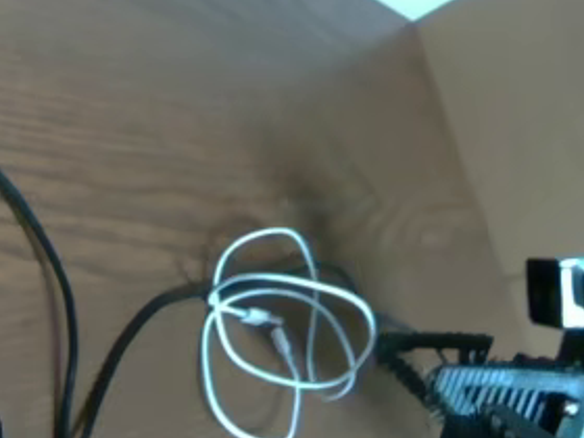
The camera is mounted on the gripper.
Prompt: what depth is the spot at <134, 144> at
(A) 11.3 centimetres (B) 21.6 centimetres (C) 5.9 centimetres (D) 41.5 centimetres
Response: (D) 41.5 centimetres

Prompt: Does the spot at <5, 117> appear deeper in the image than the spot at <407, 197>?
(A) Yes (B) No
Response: (B) No

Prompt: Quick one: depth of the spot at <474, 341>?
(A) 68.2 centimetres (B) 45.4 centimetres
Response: (B) 45.4 centimetres

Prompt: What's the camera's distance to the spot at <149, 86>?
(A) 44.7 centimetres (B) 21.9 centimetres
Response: (A) 44.7 centimetres

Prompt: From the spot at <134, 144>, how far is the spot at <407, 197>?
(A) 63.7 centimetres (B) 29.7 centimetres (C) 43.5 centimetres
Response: (C) 43.5 centimetres

